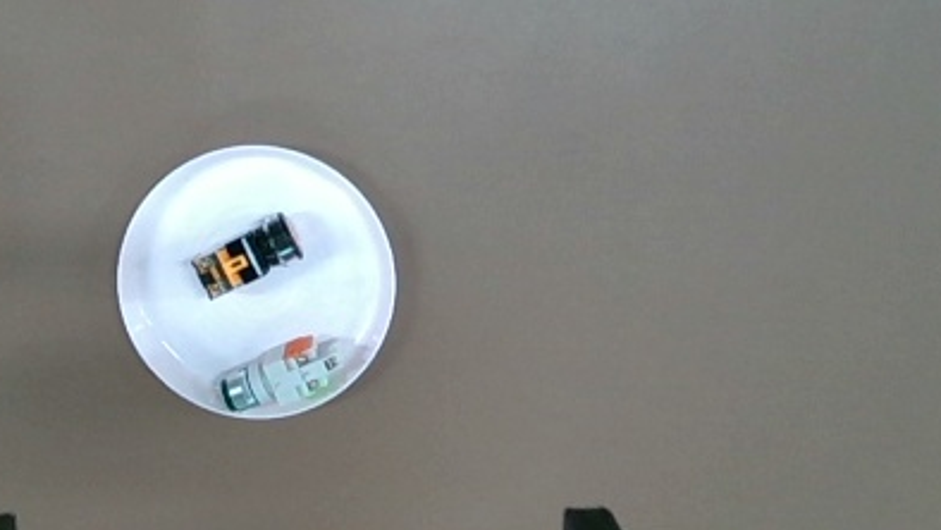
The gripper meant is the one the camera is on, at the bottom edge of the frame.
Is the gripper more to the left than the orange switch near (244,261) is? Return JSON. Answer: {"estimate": false}
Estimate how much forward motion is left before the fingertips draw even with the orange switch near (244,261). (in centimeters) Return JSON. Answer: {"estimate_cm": 42.4}
